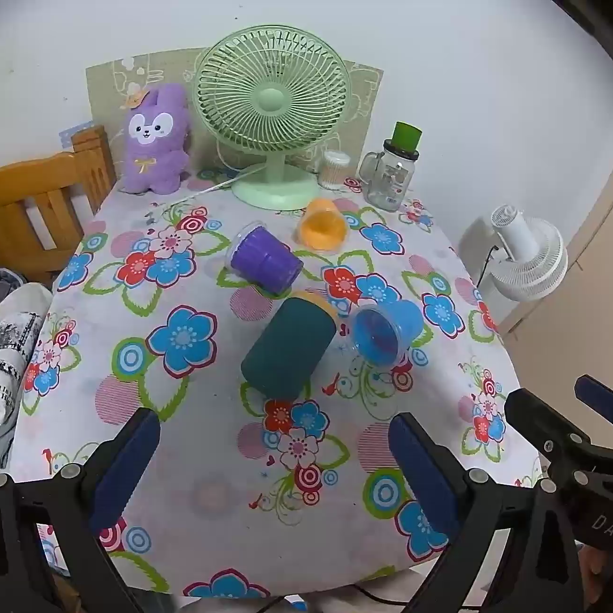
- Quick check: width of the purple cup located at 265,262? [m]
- About 0.090 m, judging by the image.
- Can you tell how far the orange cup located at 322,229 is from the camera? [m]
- Its depth is about 0.424 m.
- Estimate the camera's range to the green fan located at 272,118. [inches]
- It's 12.5 in away.
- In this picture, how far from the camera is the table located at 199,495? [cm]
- 23.9 cm.
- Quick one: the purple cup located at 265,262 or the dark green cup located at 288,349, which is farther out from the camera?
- That's the purple cup.
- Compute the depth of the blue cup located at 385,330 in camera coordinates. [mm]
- About 308 mm.
